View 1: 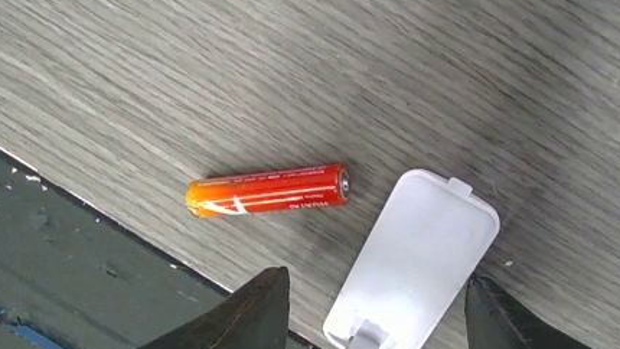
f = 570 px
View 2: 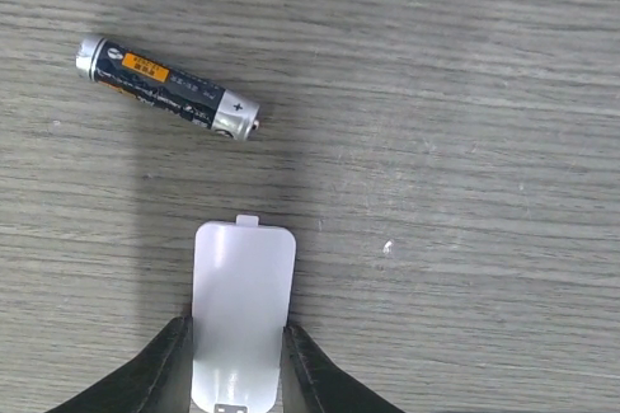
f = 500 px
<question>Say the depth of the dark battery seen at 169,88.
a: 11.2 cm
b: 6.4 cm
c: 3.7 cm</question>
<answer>a: 11.2 cm</answer>
